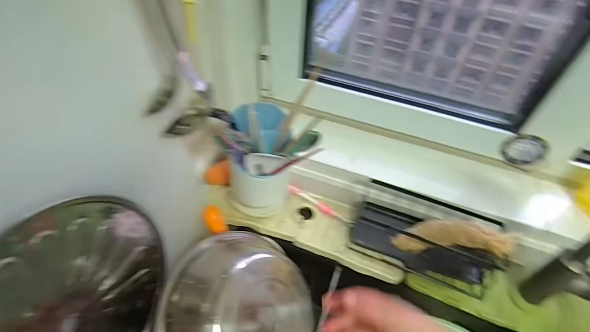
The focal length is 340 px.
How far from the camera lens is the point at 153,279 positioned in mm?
476

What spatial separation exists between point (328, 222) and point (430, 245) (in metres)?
0.182

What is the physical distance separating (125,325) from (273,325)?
0.638 feet

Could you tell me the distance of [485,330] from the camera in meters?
0.598

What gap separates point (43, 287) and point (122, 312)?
12.7cm

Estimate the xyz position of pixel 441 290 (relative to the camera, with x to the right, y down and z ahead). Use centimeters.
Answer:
(24.4, 20.9, 57.1)

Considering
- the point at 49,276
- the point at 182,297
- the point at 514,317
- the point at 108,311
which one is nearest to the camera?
the point at 49,276

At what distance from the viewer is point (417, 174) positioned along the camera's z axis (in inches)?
30.27

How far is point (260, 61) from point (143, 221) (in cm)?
40.9

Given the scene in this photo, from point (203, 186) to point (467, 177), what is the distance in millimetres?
543

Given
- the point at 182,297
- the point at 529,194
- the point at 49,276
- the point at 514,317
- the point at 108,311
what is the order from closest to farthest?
the point at 49,276, the point at 108,311, the point at 182,297, the point at 514,317, the point at 529,194

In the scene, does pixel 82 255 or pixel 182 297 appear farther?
pixel 182 297

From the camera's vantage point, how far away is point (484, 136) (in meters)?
0.795

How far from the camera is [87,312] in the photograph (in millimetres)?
390

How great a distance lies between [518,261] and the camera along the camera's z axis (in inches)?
23.65

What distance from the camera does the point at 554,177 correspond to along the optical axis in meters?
0.661

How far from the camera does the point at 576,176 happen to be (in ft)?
2.098

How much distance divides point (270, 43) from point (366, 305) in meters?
0.513

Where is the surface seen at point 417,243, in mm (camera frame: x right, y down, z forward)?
(198, 126, 552)

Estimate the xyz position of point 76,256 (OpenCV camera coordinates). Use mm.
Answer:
(-234, 98, 367)

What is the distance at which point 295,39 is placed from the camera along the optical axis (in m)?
0.658

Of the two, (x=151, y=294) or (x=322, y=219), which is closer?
(x=151, y=294)

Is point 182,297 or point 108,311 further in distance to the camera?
point 182,297
